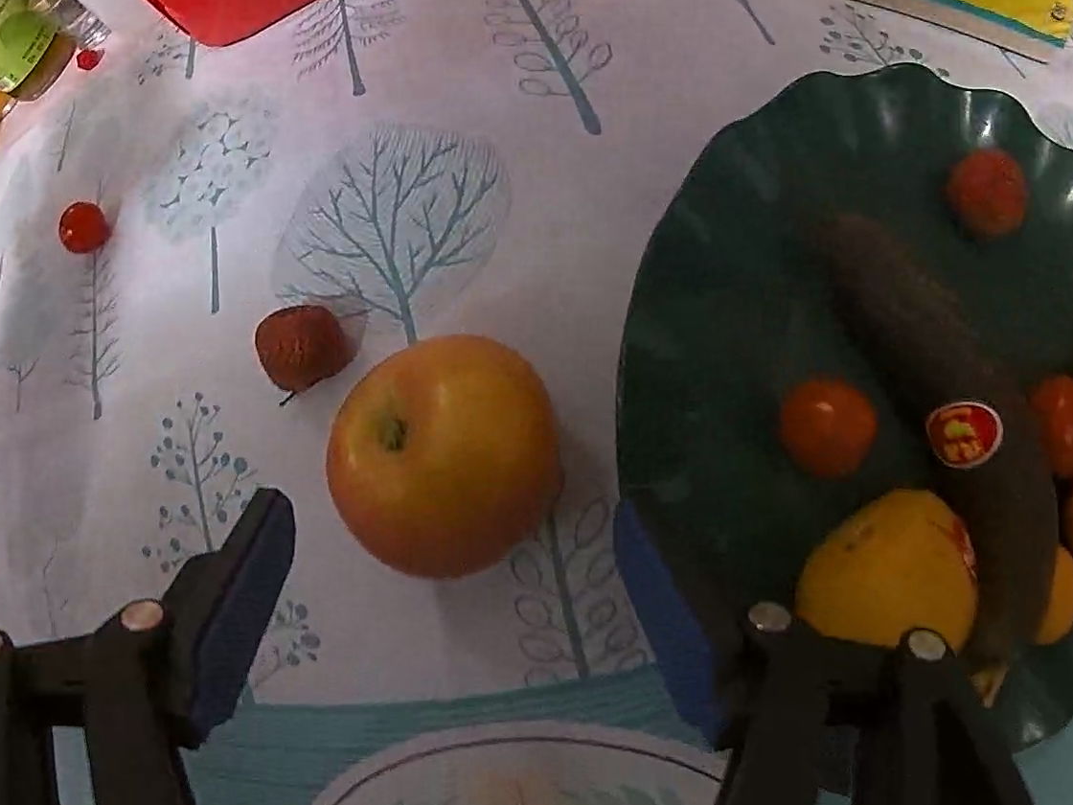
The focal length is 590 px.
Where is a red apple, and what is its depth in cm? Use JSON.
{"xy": [443, 444], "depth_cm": 13.2}
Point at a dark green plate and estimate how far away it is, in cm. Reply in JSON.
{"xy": [730, 318], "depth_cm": 16.4}
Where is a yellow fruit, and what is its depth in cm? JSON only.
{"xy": [895, 569], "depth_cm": 10.2}
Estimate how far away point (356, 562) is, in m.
0.190
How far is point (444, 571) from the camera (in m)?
0.141
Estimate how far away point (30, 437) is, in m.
0.257
